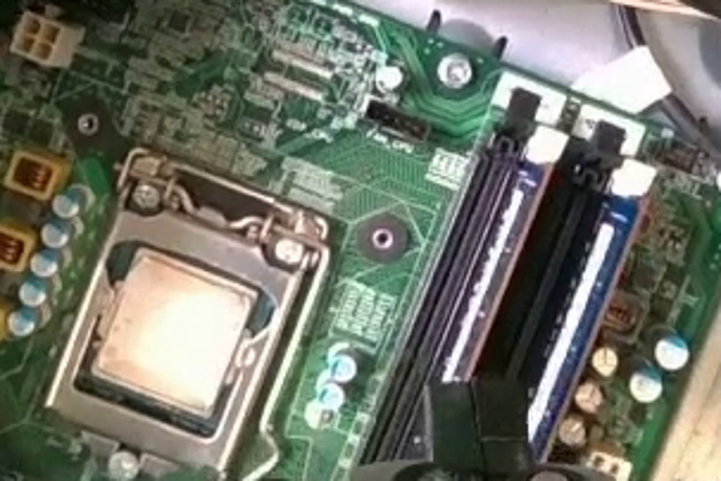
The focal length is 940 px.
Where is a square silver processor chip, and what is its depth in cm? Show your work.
Location: (170, 344)
Edges: (149, 397), (198, 267)
Size in the image = sqrt((198 - 149)^2 + (397 - 267)^2) = 139 px
Physical size ≈ 3.3 cm
Distance from the camera = focal length * physical size / size in the image = 940 * 3.3 / 139 = 22.3 cm
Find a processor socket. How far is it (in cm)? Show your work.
Location: (208, 272)
Edges: (151, 455), (241, 184)
Size in the image = sqrt((241 - 151)^2 + (455 - 184)^2) = 286 px
Physical size ≈ 6.8 cm
Distance from the camera = focal length * physical size / size in the image = 940 * 6.8 / 286 = 22.3 cm
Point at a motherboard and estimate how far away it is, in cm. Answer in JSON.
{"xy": [127, 227], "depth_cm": 21.9}
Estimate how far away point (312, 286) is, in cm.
22.2
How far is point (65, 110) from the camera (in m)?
0.222
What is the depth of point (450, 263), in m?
0.219
